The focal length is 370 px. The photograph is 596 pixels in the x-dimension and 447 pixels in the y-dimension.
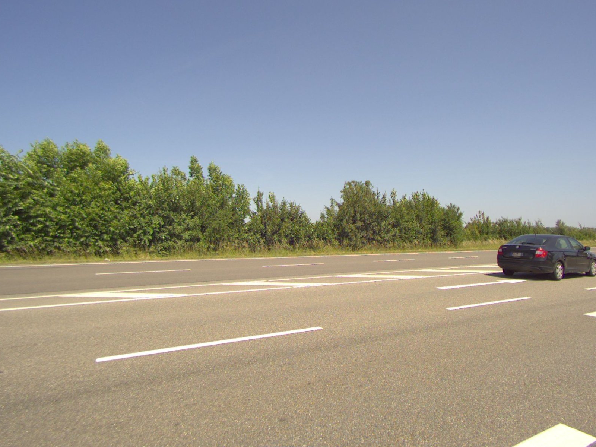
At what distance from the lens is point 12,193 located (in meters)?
16.0

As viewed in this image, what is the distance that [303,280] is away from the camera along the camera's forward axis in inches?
405

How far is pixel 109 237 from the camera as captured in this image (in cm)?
1798

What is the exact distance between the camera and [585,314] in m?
6.69

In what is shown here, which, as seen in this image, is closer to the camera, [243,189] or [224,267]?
[224,267]

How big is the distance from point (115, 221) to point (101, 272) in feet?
25.4

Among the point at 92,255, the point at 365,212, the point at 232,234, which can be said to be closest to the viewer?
the point at 92,255

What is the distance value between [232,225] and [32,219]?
9.94 m

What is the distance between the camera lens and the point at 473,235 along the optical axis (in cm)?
3664

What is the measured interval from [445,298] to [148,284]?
693 centimetres

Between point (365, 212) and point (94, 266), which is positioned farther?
point (365, 212)

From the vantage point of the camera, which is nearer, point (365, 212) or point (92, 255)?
point (92, 255)

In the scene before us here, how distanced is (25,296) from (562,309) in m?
10.6

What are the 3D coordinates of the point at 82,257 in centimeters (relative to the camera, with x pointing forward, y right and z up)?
(1558, -926, -142)

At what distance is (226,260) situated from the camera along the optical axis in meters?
15.7

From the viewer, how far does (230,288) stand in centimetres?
870

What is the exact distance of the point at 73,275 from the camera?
10.3m

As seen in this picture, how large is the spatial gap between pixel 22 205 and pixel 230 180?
1051cm

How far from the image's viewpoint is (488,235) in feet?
128

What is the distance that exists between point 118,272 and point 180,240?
855 cm

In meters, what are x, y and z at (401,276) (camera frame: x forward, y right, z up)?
(11.22, 3.16, -1.57)

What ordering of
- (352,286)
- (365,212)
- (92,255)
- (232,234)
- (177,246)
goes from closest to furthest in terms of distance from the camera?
(352,286), (92,255), (177,246), (232,234), (365,212)

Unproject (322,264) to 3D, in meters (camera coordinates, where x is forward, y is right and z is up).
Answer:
(14.44, 0.97, -1.56)
